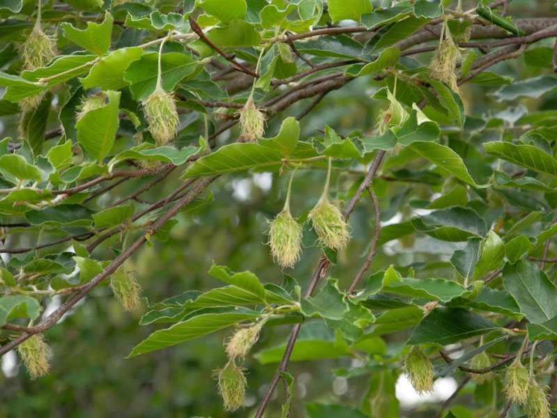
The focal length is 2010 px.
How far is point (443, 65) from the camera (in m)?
0.830
